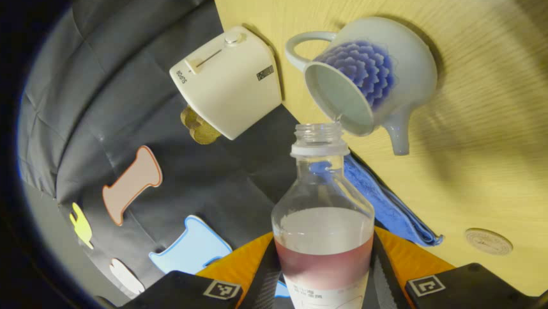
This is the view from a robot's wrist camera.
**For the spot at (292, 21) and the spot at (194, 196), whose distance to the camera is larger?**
the spot at (194, 196)

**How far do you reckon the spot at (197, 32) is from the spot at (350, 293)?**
approximately 32.5 in

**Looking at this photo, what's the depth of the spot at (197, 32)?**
approximately 22.5 in

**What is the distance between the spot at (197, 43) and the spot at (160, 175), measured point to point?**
approximately 19.3 in

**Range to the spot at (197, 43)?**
approximately 22.6 in

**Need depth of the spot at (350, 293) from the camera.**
approximately 3.9 in

